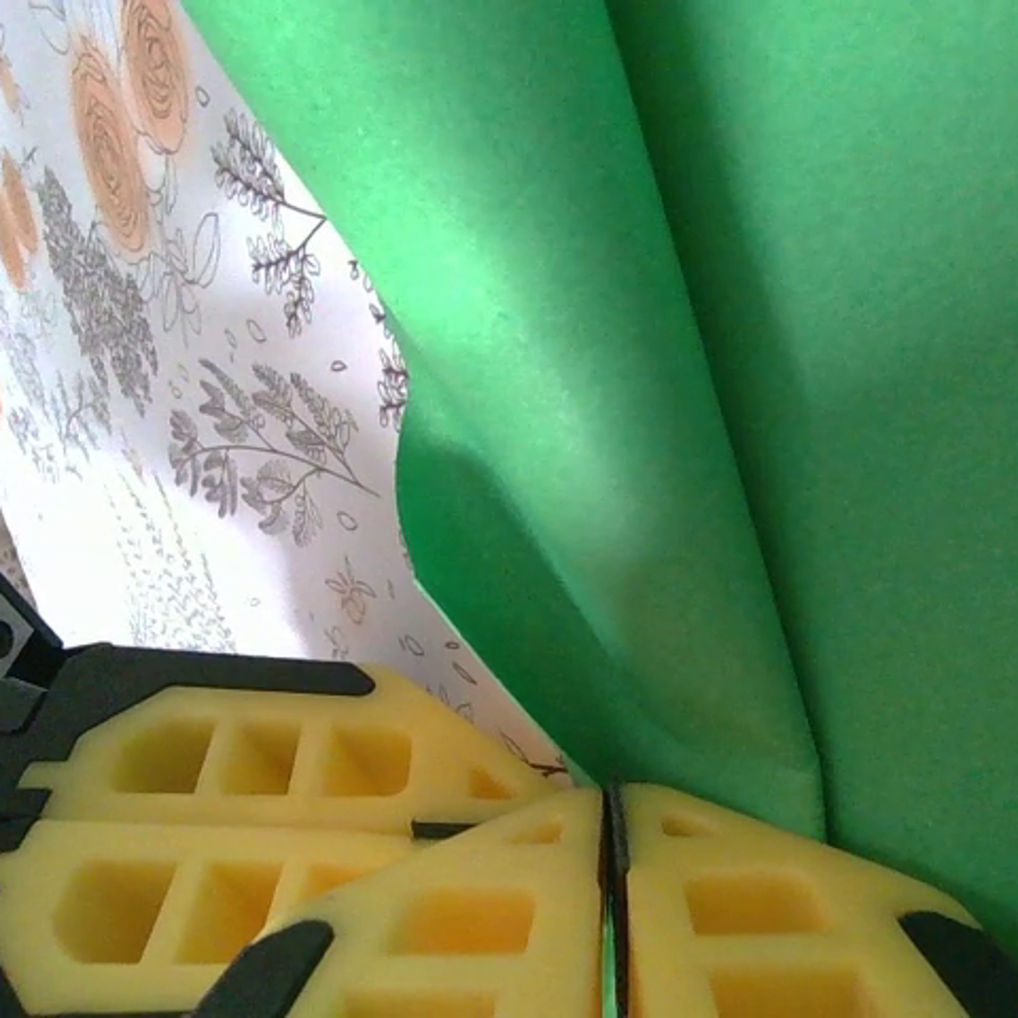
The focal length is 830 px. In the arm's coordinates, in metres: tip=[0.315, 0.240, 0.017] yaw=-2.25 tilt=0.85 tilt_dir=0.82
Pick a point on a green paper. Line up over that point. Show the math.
Green paper: at (461, 136)
Going straight down, the gripper lands at: (648, 799)
Gap right in the picture ≈ 0.000 m
Gap up in the picture ≈ 0.071 m
Picture right, in the arm's axes = (cos(yaw), sin(yaw)) = (cos(-2.25), sin(-2.25)) = (-0.628, -0.778)
Picture up, in the arm's axes = (-sin(yaw), cos(yaw)) = (0.778, -0.628)
Move = gap right × picture right + gap up × picture up = 0.000 × (-0.628, -0.778) + 0.071 × (0.778, -0.628) = (0.055, -0.045) m
Goal = tip + move = (0.315, 0.240) + (0.055, -0.045) = (0.370, 0.195) m
Distance to move = √(0.055² + (-0.045)²) = 0.071 m
Already lined up (within 0.02 m)? 0.071 ≥ 0.02, so no
